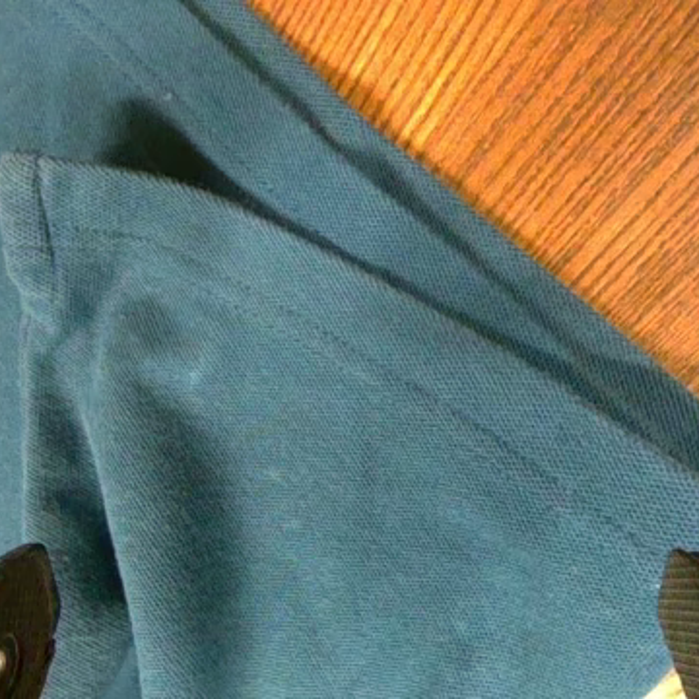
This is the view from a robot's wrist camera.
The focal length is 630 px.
The blue fabric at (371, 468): how far in front of the fingers, along the direction the hand points? 2.2 inches
